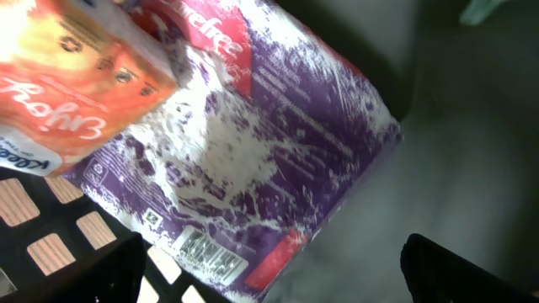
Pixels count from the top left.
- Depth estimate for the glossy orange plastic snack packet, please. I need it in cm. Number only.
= 8.4
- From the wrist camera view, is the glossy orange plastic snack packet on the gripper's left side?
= yes
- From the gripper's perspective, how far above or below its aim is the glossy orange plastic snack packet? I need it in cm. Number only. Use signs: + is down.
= -5.6
